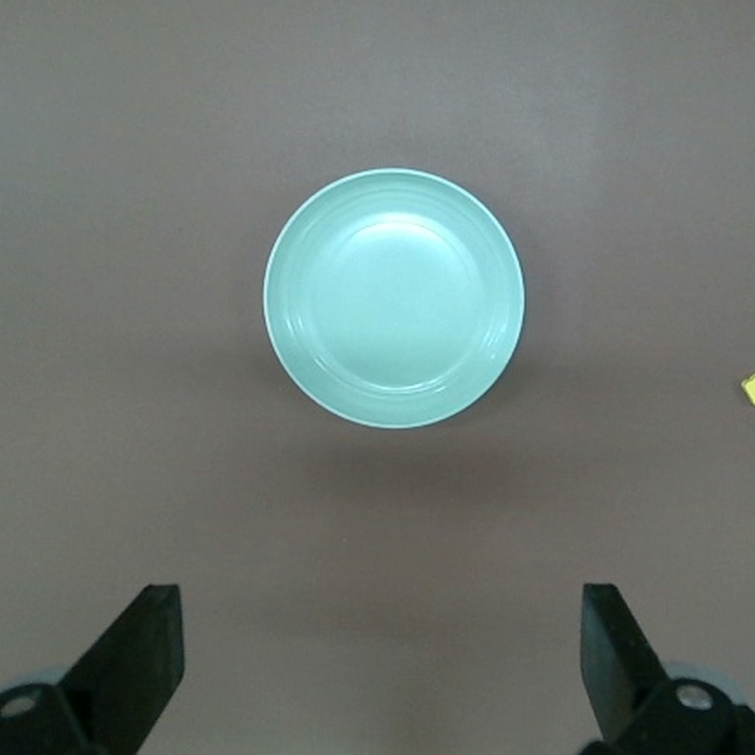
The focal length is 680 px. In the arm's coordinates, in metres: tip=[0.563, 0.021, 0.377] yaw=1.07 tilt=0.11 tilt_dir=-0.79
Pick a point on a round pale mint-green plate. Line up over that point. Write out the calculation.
Round pale mint-green plate: at (392, 292)
Where the gripper would land: (429, 327)
Offset right in the image ≈ -0.029 m
Offset up in the image ≈ 0.028 m
Image right, in the arm's axes = (cos(yaw), sin(yaw)) = (cos(1.07), sin(1.07)) = (0.480, 0.877)
Image up, in the arm's axes = (-sin(yaw), cos(yaw)) = (-0.877, 0.480)
Move = offset right · image right + offset up · image up = -0.029 · (0.480, 0.877) + 0.028 · (-0.877, 0.480) = (-0.038, -0.012) m
New position = tip + move = (0.563, 0.021) + (-0.038, -0.012) = (0.525, 0.009) m
Length of the move = √((-0.038)² + (-0.012)²) = 0.040 m
Lined up before moving (within 0.02 m)? 0.040 ≥ 0.02, so no
